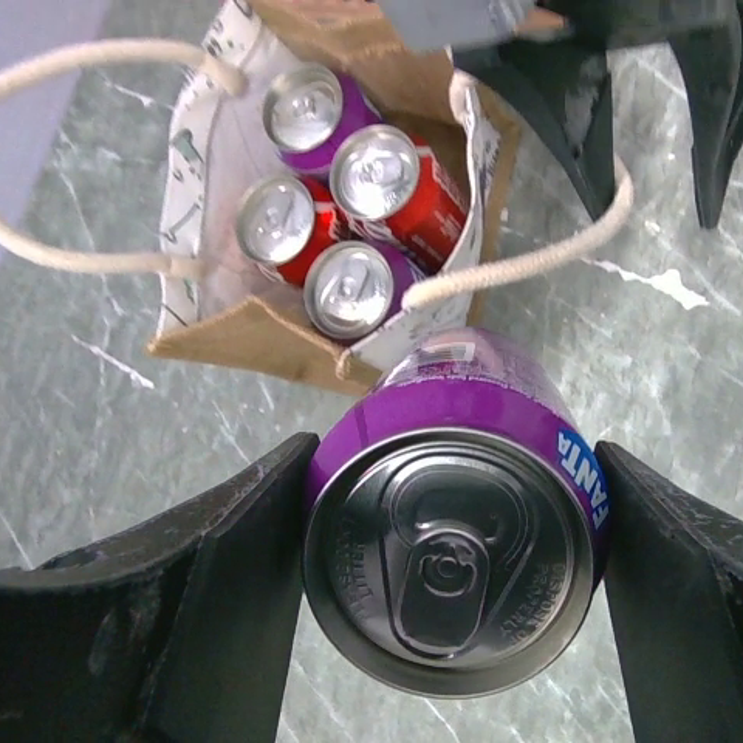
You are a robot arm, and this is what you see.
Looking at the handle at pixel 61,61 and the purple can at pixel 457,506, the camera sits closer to the purple can.
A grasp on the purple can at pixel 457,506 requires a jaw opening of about 6.5 cm.
